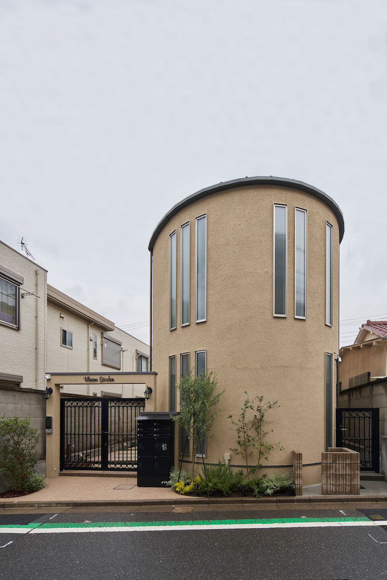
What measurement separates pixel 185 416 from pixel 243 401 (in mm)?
1472

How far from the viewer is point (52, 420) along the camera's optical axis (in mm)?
12680

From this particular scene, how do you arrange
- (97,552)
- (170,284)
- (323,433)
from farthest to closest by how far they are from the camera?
1. (170,284)
2. (323,433)
3. (97,552)

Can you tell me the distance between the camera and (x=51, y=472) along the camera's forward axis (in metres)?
12.5

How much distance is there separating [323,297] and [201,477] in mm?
5613

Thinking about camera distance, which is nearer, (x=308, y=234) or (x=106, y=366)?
(x=308, y=234)

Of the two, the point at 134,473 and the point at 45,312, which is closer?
the point at 134,473

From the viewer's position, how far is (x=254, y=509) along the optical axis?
884 centimetres

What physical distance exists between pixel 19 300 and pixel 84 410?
205 inches

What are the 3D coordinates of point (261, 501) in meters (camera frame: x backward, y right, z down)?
(-9.26, 1.47, 4.55)

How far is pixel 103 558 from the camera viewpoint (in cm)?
639

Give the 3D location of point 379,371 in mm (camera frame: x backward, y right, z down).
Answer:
(-16672, 7195, 3172)

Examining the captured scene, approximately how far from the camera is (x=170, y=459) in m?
10.9

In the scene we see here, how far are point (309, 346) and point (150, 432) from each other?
4.66 metres

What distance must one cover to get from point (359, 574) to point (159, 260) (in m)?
10.5

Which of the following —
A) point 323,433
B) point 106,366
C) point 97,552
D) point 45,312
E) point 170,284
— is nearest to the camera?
point 97,552

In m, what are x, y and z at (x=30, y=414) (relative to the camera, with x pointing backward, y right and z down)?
(-11.97, -4.53, 3.46)

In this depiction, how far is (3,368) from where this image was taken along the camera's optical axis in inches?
563

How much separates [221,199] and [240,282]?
2.32 meters

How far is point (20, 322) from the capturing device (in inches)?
607

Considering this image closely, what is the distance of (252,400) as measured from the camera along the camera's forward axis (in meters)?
10.5

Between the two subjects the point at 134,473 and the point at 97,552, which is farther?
the point at 134,473

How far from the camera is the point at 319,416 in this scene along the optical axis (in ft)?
35.7
